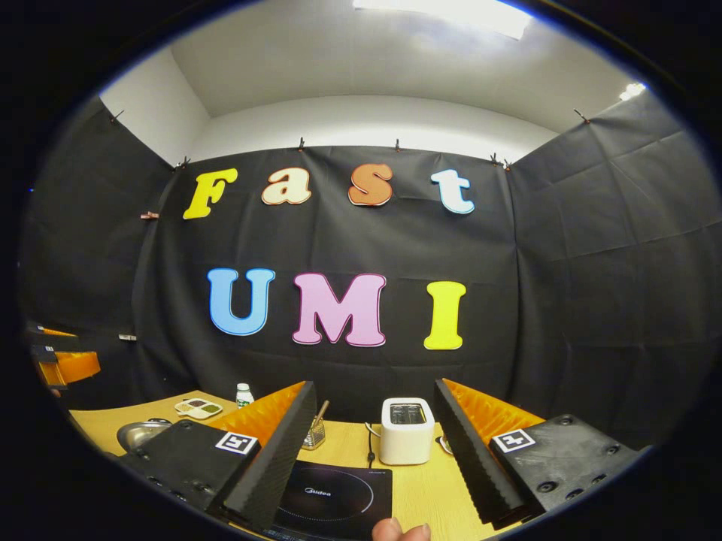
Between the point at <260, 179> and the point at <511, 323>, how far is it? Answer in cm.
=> Roughly 141.2 cm in a straight line.
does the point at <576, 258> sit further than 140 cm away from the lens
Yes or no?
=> no
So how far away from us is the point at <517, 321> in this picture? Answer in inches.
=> Roughly 35.9 in from the viewpoint.
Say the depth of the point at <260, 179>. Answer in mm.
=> I'd say 1051 mm.
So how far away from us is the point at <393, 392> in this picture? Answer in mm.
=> That's 863 mm.
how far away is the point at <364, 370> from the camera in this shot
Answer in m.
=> The depth is 0.889 m.
